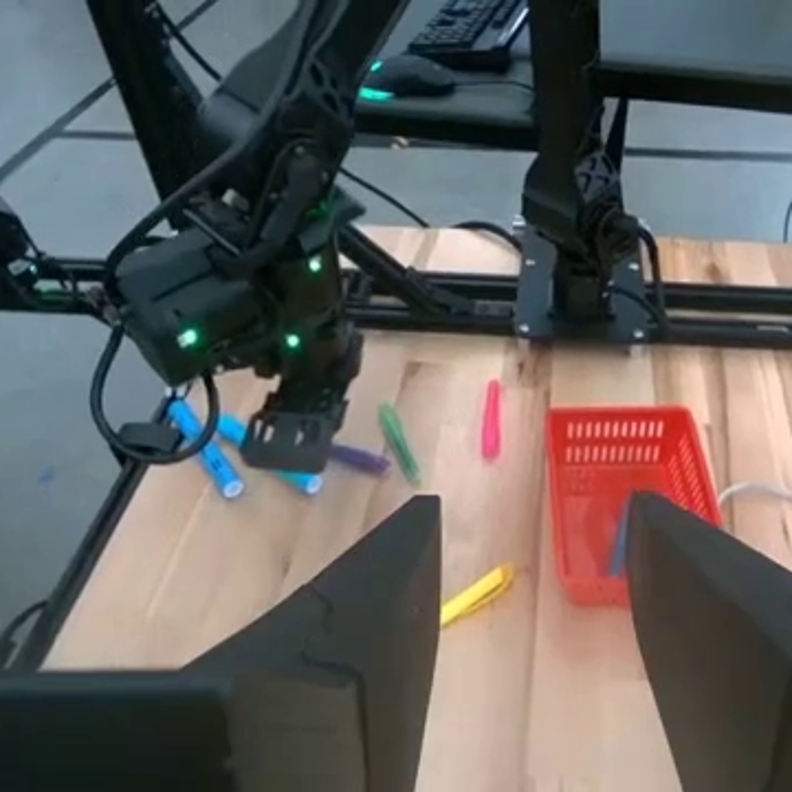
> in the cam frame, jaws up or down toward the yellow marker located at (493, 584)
down
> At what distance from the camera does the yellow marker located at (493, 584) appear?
20.1in
